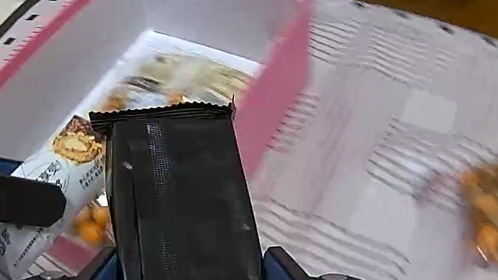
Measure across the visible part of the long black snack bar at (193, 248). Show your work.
Physical size ≈ 4.2 cm
Opposite edges: (118, 257), (259, 242)
Size in pixels = sqrt((259 - 118)^2 + (257 - 242)^2) = 142 px
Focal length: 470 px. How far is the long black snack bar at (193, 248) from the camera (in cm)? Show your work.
Distance from the camera = focal length * physical size / size in pixels = 470 * 4.2 / 142 = 13.9 cm
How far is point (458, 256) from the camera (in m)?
0.299
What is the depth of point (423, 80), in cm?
41.6
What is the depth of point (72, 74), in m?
0.458
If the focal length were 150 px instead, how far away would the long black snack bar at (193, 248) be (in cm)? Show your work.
Distance from the camera = focal length * physical size / size in pixels = 150 * 4.2 / 142 = 4.4 cm
